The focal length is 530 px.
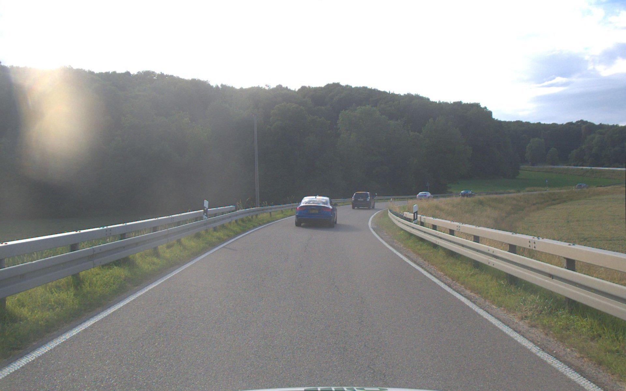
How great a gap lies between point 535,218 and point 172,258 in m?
76.8

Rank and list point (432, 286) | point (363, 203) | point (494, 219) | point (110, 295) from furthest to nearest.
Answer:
point (494, 219) → point (363, 203) → point (432, 286) → point (110, 295)

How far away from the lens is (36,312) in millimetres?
6917

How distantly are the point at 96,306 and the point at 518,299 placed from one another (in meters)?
6.08

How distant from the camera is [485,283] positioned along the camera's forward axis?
30.6 ft

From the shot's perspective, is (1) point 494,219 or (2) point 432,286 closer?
(2) point 432,286

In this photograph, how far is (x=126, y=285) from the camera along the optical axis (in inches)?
353

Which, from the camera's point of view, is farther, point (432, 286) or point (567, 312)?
point (432, 286)

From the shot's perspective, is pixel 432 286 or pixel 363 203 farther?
pixel 363 203

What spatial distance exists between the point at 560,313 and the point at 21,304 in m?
6.68

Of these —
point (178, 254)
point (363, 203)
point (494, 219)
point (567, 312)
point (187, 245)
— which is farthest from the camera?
point (494, 219)

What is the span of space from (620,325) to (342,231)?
1738 cm

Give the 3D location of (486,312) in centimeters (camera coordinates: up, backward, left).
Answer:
(-165, -756, -242)

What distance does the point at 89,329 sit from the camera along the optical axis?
6564 millimetres

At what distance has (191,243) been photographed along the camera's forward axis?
47.7 feet

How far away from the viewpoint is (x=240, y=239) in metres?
17.9

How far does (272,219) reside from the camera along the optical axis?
28.5m

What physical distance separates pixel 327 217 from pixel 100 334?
17.1 meters

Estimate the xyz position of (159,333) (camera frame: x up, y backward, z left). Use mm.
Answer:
(-1610, -6282, 1896)

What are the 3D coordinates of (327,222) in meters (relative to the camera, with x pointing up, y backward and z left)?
(-1.27, -23.18, -0.43)

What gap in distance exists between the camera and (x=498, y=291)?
340 inches

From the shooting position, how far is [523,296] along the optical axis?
26.3 feet

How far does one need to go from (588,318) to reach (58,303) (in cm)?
696
